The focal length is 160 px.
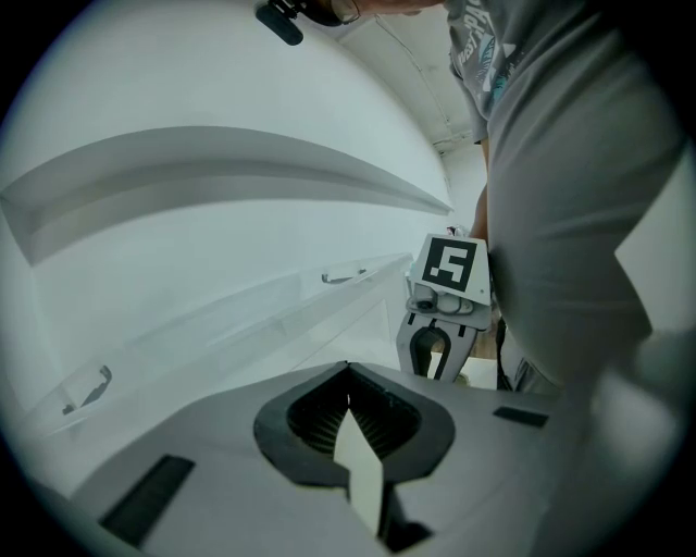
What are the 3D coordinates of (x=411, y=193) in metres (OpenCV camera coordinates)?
(0.613, -0.840, 1.433)

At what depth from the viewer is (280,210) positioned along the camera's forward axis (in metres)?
0.549

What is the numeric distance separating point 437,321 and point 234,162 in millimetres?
702

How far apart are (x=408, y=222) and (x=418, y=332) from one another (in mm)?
1429

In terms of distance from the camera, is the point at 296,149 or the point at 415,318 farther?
the point at 296,149

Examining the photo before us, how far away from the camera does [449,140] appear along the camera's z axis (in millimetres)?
2673

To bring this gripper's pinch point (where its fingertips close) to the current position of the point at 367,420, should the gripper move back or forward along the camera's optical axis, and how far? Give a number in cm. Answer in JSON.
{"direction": "back", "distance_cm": 2.3}

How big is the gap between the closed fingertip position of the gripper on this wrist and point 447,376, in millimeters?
119

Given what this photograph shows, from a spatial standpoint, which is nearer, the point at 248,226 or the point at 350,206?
the point at 248,226

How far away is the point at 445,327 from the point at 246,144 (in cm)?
65.4

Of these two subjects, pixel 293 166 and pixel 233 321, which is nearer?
pixel 233 321

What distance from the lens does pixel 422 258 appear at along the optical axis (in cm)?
17.8

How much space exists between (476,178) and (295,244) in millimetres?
4491

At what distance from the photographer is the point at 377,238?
3.311 feet

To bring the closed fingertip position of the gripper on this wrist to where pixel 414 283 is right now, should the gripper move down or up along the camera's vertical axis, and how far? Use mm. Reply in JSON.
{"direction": "up", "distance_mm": 49}

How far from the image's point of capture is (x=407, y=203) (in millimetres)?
1434

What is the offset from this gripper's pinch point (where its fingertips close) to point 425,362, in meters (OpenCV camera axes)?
(0.097, 0.060, 0.087)

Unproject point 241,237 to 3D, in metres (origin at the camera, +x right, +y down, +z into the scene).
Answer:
(-0.335, -0.131, 0.456)

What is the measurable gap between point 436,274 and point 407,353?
10.3 centimetres

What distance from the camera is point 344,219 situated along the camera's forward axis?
79.2 centimetres

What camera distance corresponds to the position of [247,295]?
1.521 ft

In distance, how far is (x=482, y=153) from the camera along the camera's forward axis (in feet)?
8.538

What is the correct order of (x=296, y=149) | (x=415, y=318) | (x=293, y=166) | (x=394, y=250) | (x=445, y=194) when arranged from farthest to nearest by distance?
(x=445, y=194) > (x=394, y=250) > (x=293, y=166) > (x=296, y=149) > (x=415, y=318)

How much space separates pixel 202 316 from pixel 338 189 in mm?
777

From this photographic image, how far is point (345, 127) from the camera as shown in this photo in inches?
23.57

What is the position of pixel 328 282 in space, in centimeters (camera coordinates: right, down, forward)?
(-6.4, 1.0, 53.1)

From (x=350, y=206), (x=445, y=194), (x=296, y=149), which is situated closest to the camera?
(x=296, y=149)
